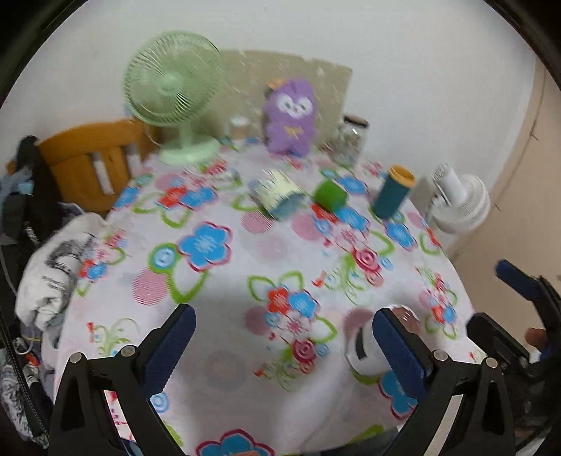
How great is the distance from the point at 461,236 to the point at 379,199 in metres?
1.148

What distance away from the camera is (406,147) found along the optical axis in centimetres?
66.4

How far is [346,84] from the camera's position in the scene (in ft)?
1.610

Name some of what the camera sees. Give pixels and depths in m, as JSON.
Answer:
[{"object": "cup", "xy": [365, 351], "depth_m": 0.193}]

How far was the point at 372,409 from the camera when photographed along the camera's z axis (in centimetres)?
18.1

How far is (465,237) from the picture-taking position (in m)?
0.997

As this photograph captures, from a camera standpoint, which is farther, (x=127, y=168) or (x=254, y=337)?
(x=127, y=168)

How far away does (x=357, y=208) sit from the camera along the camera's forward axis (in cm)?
42.9

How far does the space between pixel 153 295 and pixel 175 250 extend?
0.262 feet

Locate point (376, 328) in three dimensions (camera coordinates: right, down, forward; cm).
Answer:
(4.8, 4.3, 9.7)

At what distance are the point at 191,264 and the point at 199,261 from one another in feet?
0.043

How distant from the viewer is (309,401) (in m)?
0.188

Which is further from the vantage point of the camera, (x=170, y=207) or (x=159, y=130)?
(x=159, y=130)

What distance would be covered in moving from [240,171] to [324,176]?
20.0 centimetres

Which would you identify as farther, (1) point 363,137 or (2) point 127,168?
(2) point 127,168

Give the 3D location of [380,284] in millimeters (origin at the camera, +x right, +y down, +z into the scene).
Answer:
(152, 61, 306)

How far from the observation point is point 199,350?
0.210 metres

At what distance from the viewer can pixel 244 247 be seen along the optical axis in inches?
12.56
